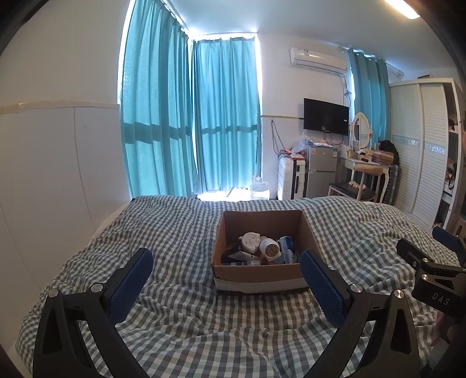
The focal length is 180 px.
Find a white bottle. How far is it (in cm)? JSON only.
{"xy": [269, 247], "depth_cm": 38.5}
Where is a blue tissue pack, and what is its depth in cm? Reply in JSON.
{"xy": [287, 249], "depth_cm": 39.2}
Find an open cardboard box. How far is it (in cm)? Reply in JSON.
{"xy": [256, 275], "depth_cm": 31.4}
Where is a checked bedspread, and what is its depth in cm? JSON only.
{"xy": [174, 232], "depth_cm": 55.8}
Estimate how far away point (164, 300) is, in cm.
32.4
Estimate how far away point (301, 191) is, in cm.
204.7
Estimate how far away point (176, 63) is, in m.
1.47
